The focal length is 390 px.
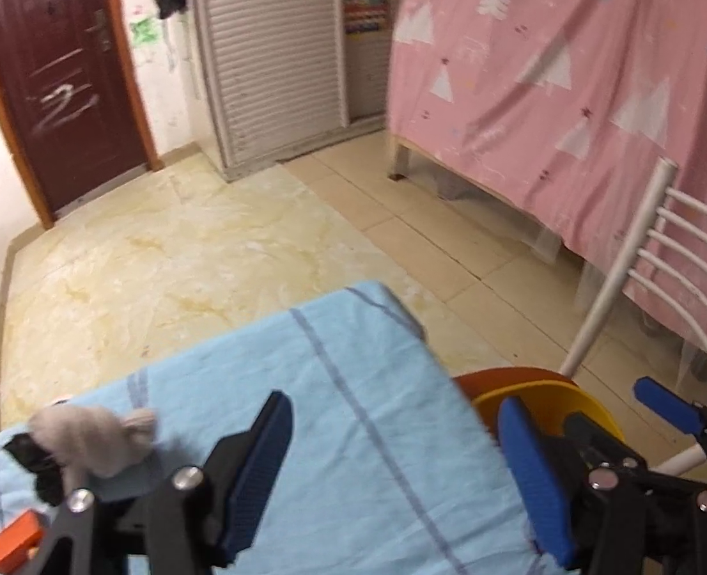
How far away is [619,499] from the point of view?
0.059m

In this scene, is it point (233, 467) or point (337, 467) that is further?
point (337, 467)

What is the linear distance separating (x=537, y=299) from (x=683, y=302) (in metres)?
0.560

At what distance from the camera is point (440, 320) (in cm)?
130.2

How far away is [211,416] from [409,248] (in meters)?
1.347

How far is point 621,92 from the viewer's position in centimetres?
88.6

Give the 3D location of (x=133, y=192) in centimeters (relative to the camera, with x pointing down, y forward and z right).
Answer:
(-58.5, 209.6, -135.8)

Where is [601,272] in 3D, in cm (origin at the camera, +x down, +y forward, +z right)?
(-5.8, 111.6, 81.1)

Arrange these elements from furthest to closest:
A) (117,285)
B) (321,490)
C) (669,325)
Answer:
(117,285), (669,325), (321,490)

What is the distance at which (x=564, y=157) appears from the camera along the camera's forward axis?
3.646 ft

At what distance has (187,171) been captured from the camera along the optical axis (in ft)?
7.193

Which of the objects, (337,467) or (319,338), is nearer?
(337,467)

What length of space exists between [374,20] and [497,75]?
1.147m

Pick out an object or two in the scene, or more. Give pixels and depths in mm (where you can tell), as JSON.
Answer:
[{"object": "orange block", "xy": [13, 540]}, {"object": "pink curtain", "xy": [645, 82], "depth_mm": 806}, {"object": "grey crumpled cloth", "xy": [89, 435], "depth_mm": 210}, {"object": "light blue tablecloth", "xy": [325, 416], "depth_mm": 281}]

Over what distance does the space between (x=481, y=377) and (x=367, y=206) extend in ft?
4.033

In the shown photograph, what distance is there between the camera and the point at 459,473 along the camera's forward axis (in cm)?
24.2

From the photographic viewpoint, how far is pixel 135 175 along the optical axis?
2234 millimetres

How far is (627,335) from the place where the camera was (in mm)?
1188
